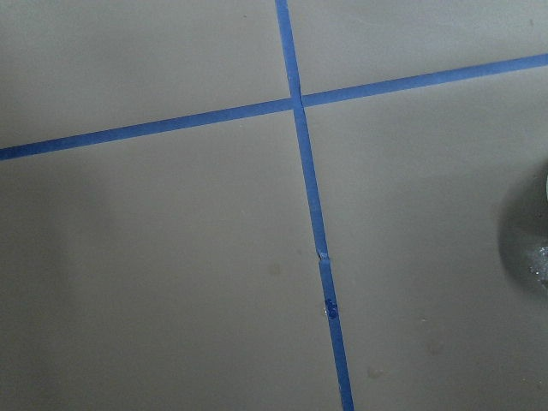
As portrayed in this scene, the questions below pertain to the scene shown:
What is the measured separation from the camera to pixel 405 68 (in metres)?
0.33

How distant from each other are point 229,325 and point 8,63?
0.29 meters

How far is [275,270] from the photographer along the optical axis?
34.2cm

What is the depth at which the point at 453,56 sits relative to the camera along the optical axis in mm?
330

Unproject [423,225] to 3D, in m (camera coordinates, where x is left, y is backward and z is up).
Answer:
(-0.126, -0.338, -0.015)

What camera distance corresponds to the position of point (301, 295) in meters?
0.34

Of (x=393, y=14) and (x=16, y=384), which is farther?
(x=16, y=384)

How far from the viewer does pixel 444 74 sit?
33.1 centimetres

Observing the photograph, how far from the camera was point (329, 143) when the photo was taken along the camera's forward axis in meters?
0.34

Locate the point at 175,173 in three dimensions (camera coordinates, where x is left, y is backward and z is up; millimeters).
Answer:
(84, -339, 29)

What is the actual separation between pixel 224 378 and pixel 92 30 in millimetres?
317

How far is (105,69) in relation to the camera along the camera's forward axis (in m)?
0.34

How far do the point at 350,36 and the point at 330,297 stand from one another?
0.22m

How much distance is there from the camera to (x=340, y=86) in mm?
333

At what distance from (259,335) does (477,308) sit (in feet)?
0.62

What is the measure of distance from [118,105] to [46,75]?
0.07 m

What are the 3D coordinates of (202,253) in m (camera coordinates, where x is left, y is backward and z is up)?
(0.062, -0.342, -0.040)

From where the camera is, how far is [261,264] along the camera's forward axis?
0.34 metres

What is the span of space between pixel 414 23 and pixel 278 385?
32.8 cm
